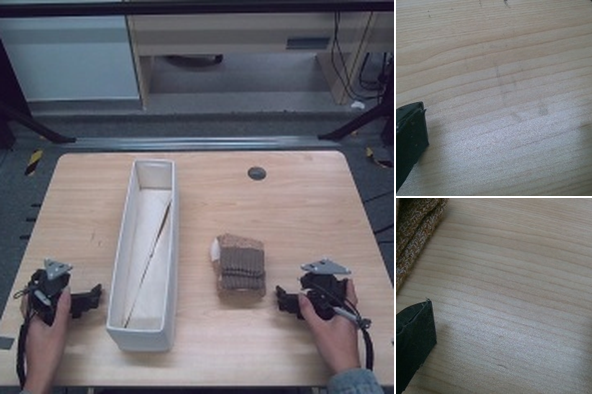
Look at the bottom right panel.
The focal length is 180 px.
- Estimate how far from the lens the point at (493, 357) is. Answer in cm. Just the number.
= 9.1
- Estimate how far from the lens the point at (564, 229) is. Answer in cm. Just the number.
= 13.0
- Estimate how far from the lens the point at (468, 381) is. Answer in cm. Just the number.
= 8.7
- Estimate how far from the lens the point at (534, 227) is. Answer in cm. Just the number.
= 13.2
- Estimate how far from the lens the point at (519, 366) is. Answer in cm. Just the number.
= 8.9
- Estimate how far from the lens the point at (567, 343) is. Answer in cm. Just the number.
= 9.2
